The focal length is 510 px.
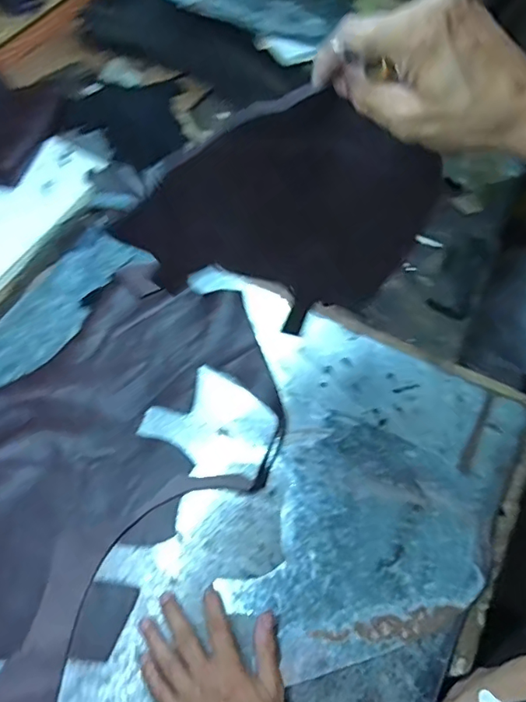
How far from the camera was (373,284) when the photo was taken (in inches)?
20.34

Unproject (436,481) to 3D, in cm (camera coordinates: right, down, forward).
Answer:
(19.2, 14.4, 56.4)

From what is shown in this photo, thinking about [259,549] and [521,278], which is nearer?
[259,549]

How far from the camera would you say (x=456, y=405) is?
0.60 meters

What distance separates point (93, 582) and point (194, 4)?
32.77 inches

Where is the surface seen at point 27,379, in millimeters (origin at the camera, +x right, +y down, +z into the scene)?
(-281, 34, 611)

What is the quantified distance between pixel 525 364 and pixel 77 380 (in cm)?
118.1

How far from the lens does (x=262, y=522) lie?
21.45 inches

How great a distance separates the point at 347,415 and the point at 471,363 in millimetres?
827

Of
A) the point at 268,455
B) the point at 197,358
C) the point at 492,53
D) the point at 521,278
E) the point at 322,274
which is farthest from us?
the point at 521,278

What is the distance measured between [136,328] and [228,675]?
39.7cm

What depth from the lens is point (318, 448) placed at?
580 mm

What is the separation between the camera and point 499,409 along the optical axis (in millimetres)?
598

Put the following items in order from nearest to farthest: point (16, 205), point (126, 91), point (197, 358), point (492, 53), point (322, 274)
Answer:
point (492, 53) < point (322, 274) < point (197, 358) < point (16, 205) < point (126, 91)

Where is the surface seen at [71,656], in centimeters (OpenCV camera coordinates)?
(-17.8, 28.4, 47.6)

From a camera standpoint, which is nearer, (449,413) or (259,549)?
(259,549)

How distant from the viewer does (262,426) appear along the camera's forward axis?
0.59 metres

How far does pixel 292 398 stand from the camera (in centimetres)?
60.7

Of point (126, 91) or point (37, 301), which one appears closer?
point (37, 301)

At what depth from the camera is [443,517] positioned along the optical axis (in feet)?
1.79

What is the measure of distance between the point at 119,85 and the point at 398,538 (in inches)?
33.84

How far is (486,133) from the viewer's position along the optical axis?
0.931ft

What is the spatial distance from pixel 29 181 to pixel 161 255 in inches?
15.40
